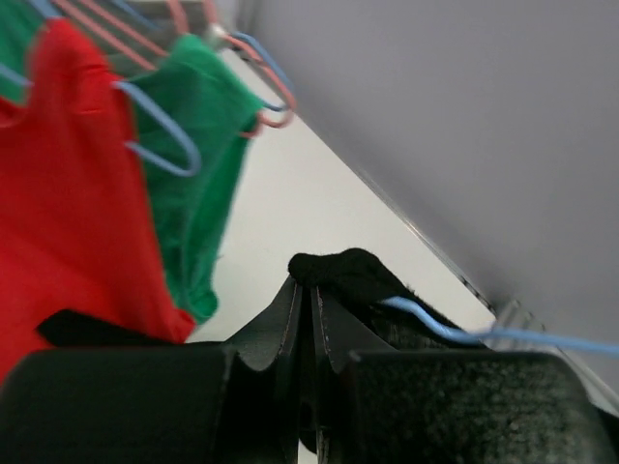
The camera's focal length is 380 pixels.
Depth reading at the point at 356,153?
about 0.722m
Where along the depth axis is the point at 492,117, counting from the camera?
about 0.538m
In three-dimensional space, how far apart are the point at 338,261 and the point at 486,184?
about 0.537m
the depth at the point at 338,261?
about 0.139m
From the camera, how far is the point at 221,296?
about 0.505m
